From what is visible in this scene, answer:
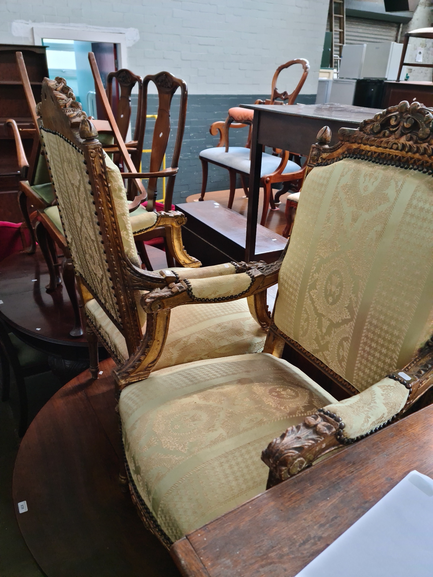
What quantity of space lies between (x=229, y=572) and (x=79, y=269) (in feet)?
3.62

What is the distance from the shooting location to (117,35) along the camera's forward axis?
12.2ft

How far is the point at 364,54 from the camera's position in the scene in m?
5.84

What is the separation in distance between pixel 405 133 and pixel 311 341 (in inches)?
17.9

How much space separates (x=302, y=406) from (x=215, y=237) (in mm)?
1619

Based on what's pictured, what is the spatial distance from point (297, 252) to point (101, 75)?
12.2ft

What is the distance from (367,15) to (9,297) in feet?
21.4

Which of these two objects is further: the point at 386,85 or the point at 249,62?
the point at 249,62

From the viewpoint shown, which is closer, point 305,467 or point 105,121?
point 305,467

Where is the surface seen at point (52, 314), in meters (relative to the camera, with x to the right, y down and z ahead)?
(-0.71, 0.11, 1.85)

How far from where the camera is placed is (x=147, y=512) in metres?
0.79

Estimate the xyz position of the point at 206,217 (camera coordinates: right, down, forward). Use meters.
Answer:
(-0.06, -0.42, 2.53)

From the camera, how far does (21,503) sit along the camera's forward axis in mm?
1095

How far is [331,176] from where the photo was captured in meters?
0.89

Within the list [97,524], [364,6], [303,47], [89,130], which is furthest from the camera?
[364,6]

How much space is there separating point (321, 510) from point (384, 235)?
1.60 feet

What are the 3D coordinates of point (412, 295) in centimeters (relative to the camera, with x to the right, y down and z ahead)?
(34, 1, 73)

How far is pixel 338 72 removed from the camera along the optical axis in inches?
236

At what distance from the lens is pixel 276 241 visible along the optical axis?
2217mm

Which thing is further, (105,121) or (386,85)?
(386,85)

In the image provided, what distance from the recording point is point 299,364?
133 cm

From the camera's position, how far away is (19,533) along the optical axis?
4.26ft

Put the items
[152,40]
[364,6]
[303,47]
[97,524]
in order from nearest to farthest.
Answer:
[97,524], [152,40], [303,47], [364,6]
